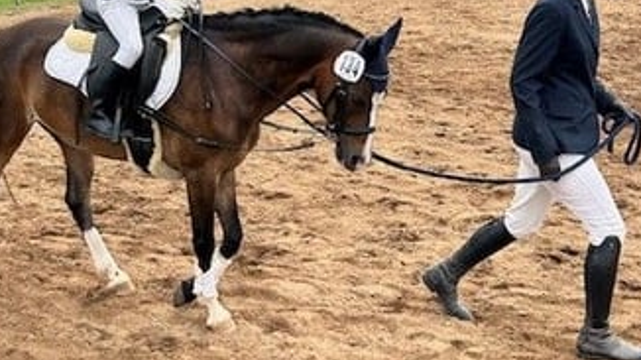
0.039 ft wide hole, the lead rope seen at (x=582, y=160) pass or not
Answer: no
